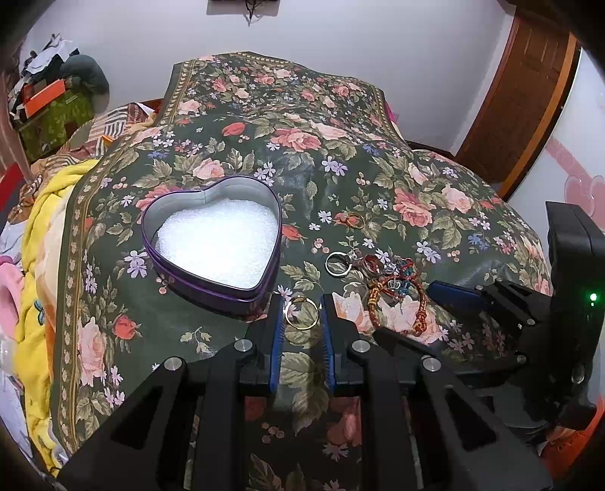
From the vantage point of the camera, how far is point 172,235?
5.51 inches

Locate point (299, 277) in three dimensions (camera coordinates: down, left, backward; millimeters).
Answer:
(24, 3, -169)

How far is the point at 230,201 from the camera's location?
16.9cm

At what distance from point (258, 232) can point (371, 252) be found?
10.0cm

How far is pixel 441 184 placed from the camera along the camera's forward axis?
0.875ft

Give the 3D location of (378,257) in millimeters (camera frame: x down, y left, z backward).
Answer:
(12, -65, -195)

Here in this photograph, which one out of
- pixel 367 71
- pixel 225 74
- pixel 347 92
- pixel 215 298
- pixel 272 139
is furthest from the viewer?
pixel 367 71

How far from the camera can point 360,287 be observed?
17.3 centimetres

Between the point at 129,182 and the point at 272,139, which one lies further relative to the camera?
the point at 272,139

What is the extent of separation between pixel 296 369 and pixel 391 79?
1.842m

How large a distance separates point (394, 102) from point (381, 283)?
5.989 ft

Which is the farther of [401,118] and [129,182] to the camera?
[401,118]

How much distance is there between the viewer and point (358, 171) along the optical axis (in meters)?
0.248

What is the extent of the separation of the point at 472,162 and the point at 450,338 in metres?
2.165

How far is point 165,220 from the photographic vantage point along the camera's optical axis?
14.5 cm

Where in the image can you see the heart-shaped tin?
[151, 242]

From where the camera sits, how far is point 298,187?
0.223m

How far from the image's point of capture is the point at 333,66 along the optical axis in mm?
1186
